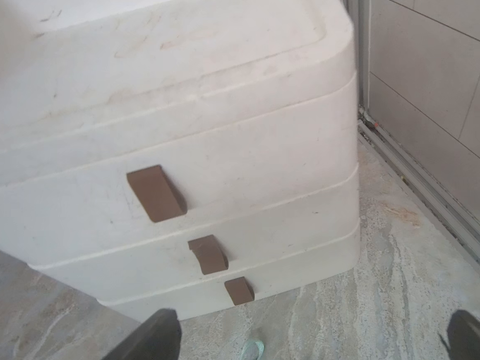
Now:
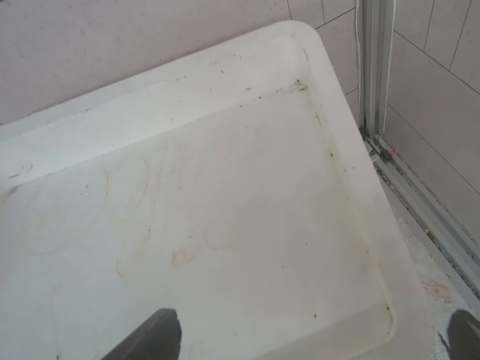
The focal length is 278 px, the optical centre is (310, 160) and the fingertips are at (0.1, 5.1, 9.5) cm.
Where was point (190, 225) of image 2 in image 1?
[179, 32]
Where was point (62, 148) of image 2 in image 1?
out of view
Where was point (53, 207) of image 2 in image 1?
[71, 37]
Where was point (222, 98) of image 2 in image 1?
out of view
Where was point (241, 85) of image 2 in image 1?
out of view
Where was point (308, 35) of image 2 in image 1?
out of view
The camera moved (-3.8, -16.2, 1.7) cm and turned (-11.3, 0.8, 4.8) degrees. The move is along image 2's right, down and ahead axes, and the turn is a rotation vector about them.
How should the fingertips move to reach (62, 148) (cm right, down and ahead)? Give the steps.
Same point in image 1: out of view, so can't triangulate
Estimated depth ≈ 20.6 cm
Right of the camera = (x − centre x) × depth / focal length = (62 − 310) × 20.6 / 278 = -18.4 cm
Down from the camera = (y − centre y) × depth / focal length = (148 − 160) × 20.6 / 278 = -0.9 cm
Offset = (right, down, depth) − fingertips = (-18.4, -0.9, 20.6) − (0.1, 5.1, 9.5) = (-18.5, -6.0, 11.1) cm
Is that point where the fingertips would close? no
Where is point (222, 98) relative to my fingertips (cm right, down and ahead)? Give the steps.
Same point in image 1: out of view, so can't triangulate
Estimated depth ≈ 21.2 cm
Right of the camera ≈ -6.7 cm
Down from the camera ≈ -4.4 cm
Offset = (right, down, depth) − fingertips = (-6.7, -4.4, 21.2) − (0.1, 5.1, 9.5) = (-6.8, -9.5, 11.7) cm
Is that point where the fingertips would close? no
